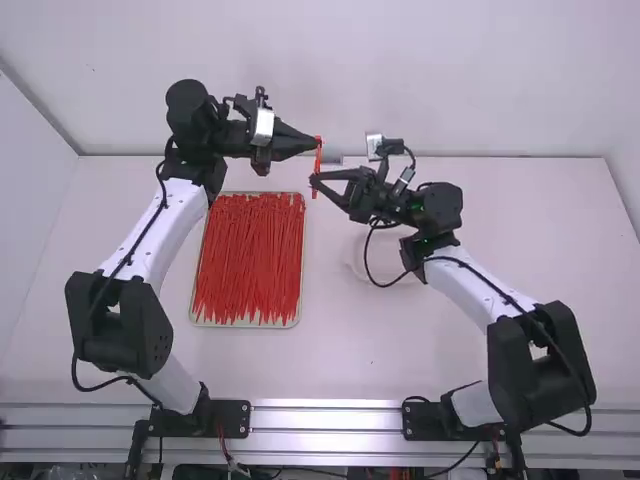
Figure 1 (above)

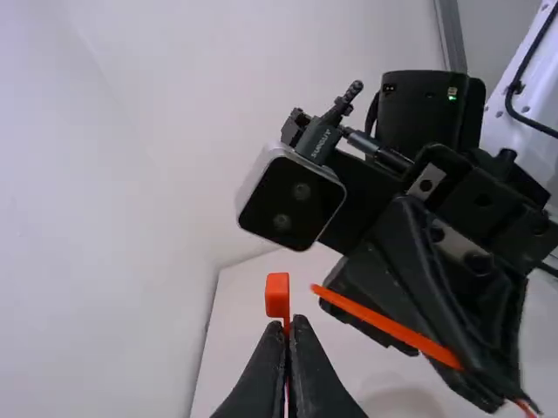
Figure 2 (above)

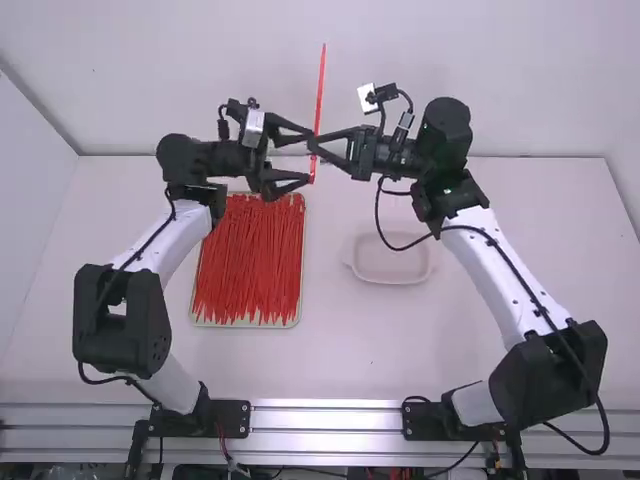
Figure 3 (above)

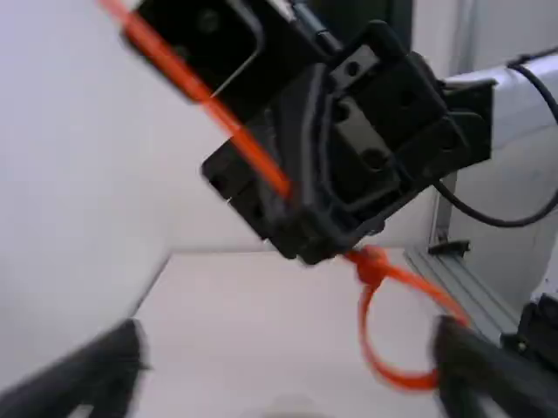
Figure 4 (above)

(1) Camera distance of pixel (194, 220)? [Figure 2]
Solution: 97.6 cm
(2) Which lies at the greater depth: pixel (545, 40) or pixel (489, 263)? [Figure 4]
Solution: pixel (489, 263)
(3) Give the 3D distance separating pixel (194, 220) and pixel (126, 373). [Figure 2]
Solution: 50.0 cm
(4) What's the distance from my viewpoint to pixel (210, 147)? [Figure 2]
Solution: 88.8 cm
